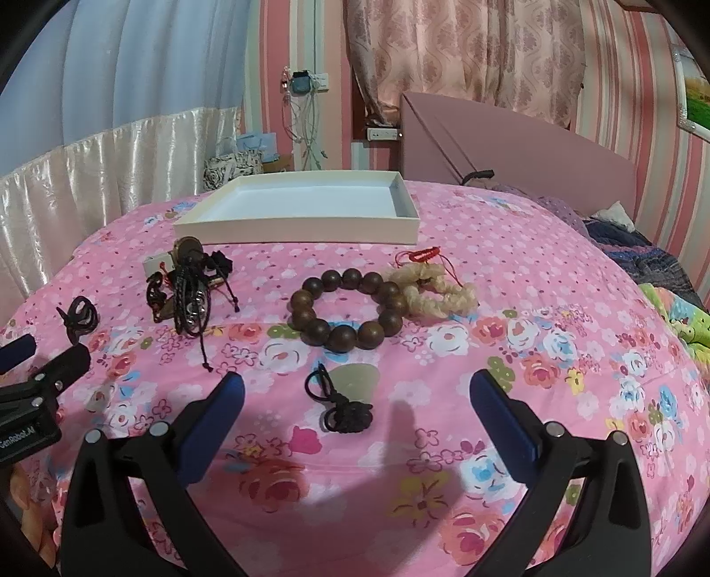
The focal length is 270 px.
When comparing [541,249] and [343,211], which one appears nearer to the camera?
[541,249]

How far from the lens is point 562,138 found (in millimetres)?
1073

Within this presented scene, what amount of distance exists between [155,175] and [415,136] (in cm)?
106.5

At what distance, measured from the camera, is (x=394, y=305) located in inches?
8.43

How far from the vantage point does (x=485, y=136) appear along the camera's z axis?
1.093m

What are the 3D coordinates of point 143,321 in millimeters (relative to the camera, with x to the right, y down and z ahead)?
(-210, 29, 210)

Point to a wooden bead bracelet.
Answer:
(346, 310)

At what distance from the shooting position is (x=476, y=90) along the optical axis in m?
1.025

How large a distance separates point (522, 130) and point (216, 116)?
1510 mm

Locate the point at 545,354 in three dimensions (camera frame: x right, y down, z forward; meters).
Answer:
(0.153, 0.051, 0.178)

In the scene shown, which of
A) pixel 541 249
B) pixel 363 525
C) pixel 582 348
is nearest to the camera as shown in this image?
pixel 363 525

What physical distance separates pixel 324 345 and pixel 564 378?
190mm

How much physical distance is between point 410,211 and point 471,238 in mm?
88

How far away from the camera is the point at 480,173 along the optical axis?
115.2 cm

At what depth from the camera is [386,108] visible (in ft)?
3.687

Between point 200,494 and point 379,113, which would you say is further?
point 379,113

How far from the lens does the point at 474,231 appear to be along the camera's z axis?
0.347 metres

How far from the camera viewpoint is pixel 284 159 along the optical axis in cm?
115.3
